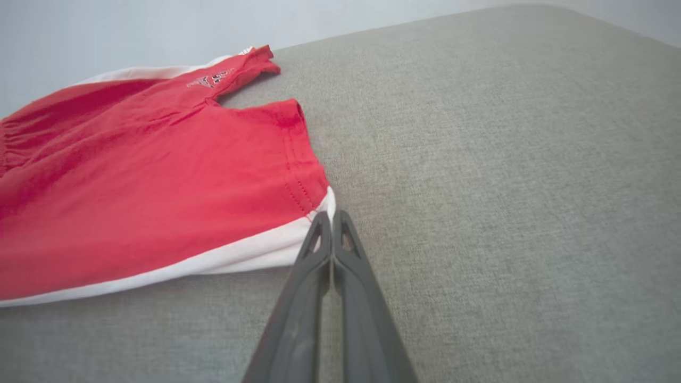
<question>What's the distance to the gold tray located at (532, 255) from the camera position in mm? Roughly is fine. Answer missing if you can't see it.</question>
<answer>missing</answer>
<question>Find the garment and give the pixel. Answer missing if you can't see it.</question>
<answer>(160, 186)</answer>
